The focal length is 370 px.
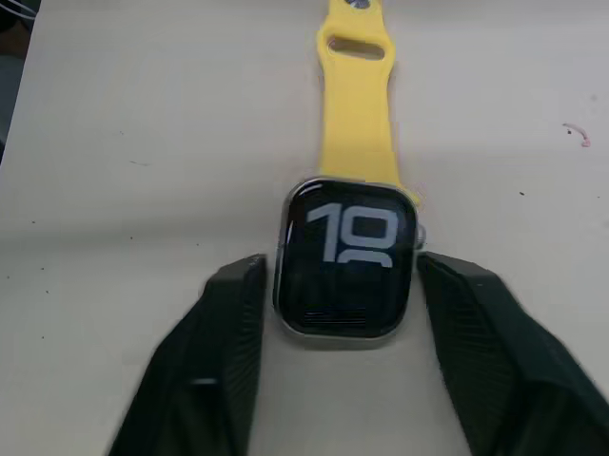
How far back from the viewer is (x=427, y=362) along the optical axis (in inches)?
3.97

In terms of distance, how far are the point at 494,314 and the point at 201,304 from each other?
5.2 cm

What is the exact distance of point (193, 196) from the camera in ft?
0.382

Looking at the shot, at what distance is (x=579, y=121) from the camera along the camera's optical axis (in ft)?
0.449

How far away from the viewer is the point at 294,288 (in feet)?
0.294

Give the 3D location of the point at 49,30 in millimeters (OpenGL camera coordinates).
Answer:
(-97, 76, -141)

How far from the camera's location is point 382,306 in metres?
0.090

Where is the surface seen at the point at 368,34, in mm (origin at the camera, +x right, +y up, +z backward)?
(22, 69, -133)

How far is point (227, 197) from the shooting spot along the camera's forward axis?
0.383 ft

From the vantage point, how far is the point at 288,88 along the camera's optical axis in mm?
134

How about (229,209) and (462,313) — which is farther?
(229,209)

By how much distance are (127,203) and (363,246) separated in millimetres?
74

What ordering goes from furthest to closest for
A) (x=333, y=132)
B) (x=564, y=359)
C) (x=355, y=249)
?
1. (x=333, y=132)
2. (x=355, y=249)
3. (x=564, y=359)

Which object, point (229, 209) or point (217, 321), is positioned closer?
point (217, 321)

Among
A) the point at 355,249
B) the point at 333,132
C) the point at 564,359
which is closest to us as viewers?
the point at 564,359

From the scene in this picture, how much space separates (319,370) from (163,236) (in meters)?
0.059

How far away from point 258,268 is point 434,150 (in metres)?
0.076

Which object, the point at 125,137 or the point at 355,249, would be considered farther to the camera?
the point at 125,137

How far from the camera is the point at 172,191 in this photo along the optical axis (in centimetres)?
11.7

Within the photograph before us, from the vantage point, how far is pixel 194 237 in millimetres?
111

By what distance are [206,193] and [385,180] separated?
55 millimetres

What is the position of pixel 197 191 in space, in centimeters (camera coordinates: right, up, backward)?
(-3.4, 1.2, -11.7)
